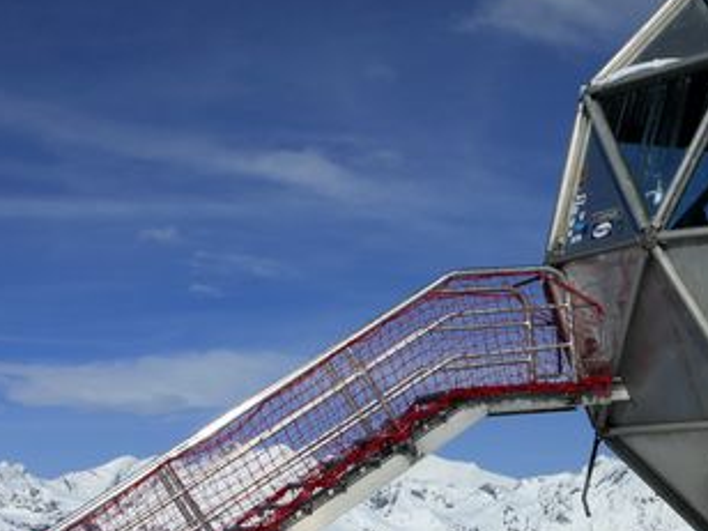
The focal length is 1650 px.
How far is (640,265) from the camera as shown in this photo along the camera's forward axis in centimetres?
2004

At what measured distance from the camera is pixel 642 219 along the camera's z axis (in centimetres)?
2009

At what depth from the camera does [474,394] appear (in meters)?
21.4

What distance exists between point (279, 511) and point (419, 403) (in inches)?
88.1

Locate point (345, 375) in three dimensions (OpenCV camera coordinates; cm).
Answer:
(-9, 142, 2141)

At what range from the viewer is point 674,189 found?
19911 millimetres

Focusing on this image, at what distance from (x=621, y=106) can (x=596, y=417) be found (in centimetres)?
408

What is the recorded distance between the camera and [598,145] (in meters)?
21.5

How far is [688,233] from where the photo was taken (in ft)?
63.6

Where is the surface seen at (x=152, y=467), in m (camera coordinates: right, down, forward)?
(-2.43, 2.47, 20.60)

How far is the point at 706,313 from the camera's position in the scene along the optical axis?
63.4 ft

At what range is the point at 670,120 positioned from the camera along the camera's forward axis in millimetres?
20767

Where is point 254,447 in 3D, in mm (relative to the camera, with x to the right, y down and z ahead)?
(-1248, 2299, 21189)

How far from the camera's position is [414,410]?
2126 cm
